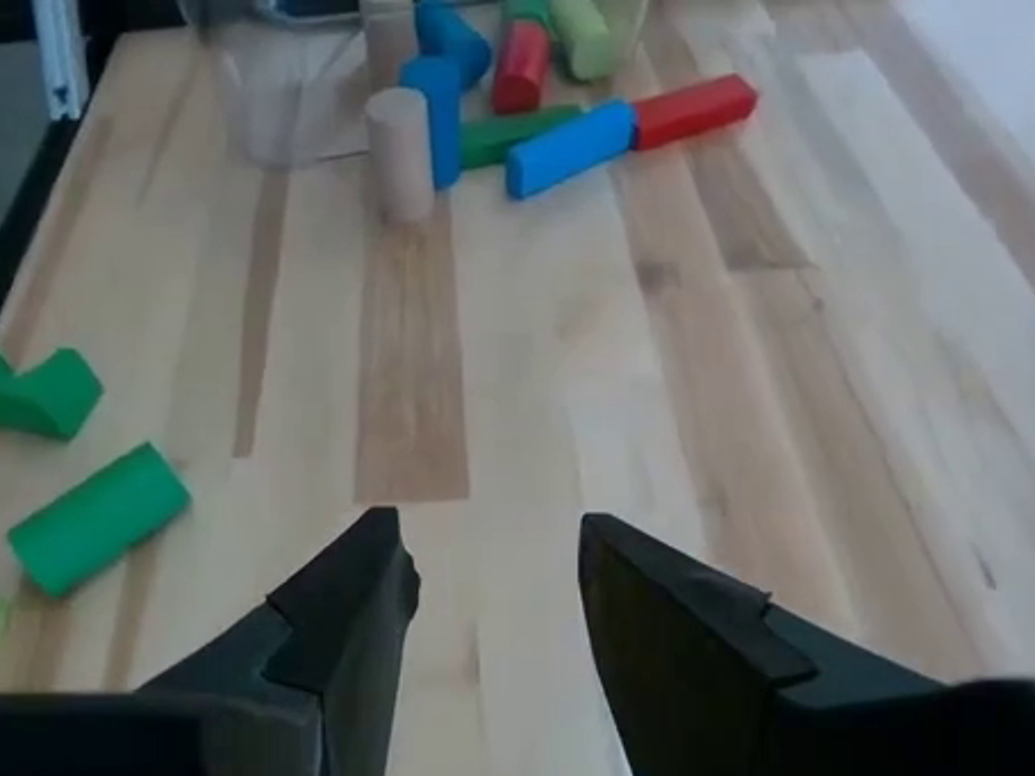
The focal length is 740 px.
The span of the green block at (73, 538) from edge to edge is 0.029 m.
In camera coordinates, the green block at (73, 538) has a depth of 0.266 m.
